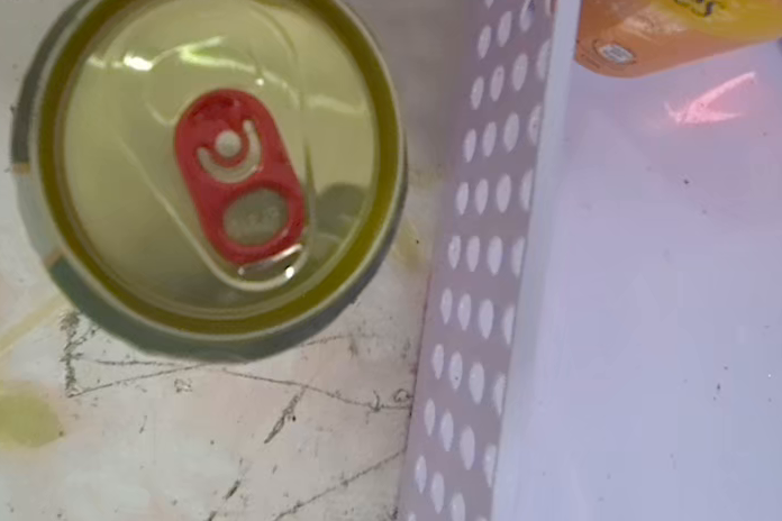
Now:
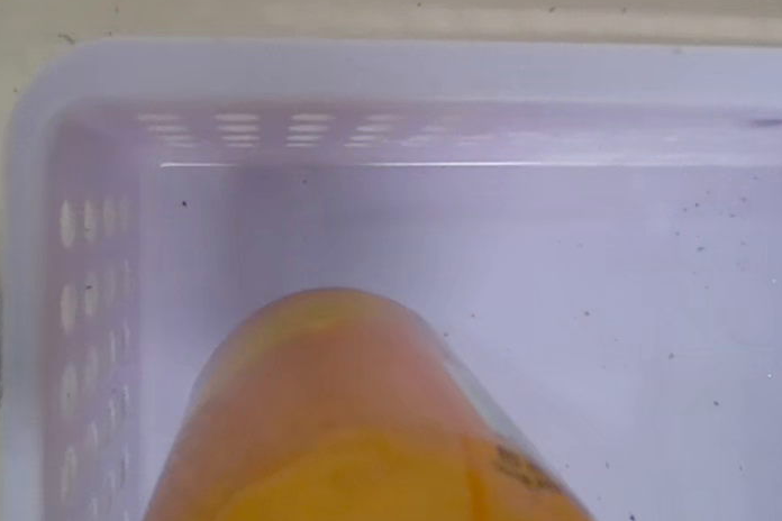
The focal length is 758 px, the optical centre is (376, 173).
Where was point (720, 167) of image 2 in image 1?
out of view
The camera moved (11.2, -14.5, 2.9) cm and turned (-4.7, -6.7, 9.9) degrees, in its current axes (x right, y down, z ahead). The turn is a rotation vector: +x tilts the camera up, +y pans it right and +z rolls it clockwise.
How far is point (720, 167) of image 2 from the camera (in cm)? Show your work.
Same point in image 1: out of view, so can't triangulate
Depth by eye ≈ 23.3 cm
